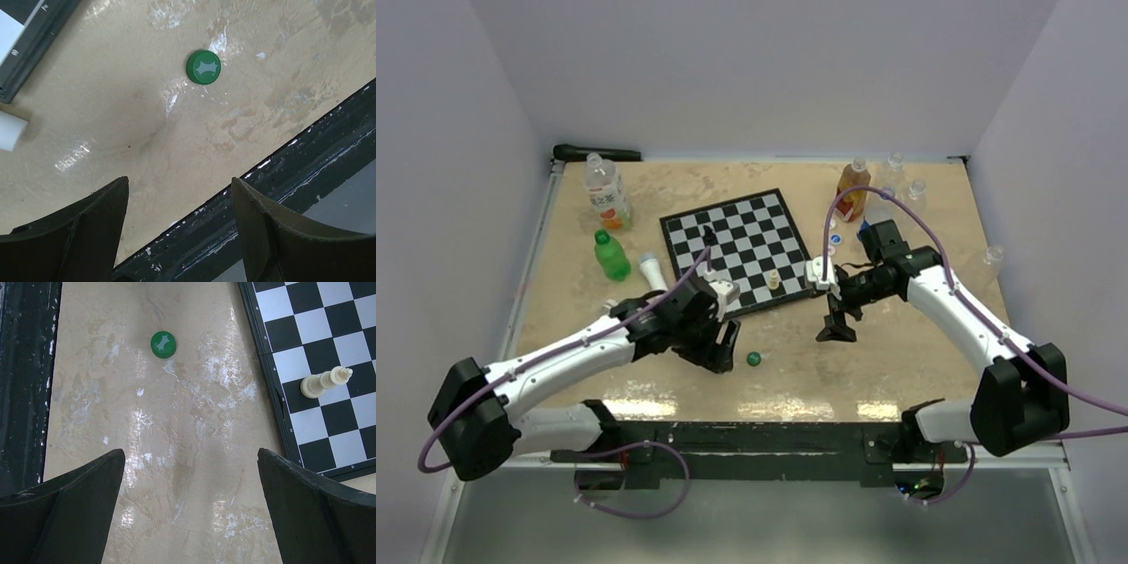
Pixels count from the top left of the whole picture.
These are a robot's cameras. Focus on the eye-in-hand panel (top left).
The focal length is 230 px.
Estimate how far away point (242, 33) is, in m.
0.210
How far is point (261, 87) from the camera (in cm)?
23.7
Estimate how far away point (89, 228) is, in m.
0.089
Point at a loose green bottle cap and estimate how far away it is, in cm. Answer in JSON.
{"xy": [203, 67], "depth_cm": 19.7}
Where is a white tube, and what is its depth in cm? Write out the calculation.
Location: (9, 130)
Opposite edges: (1, 148), (14, 115)
Size in pixels = √((14 - 1)² + (148 - 115)²) = 35 px
Real size ≈ 2.5 cm
Depth = focal length · real size / size in pixels = 230 · 2.5 / 35 = 16.4 cm
